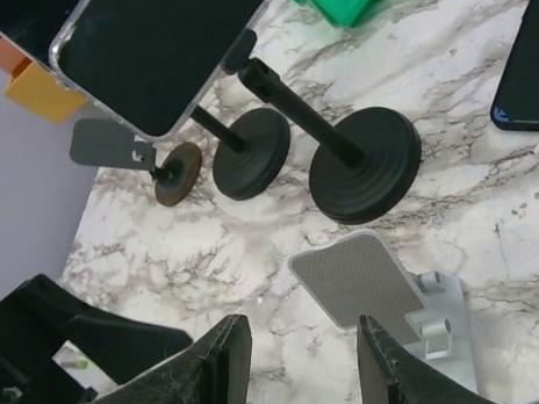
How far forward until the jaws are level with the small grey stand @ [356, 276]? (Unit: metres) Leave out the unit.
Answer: 0.085
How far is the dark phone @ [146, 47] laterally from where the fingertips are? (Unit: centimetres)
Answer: left 8.8
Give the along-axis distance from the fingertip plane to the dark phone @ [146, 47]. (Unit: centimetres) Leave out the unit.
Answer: 17.0
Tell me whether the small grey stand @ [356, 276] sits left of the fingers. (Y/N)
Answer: N
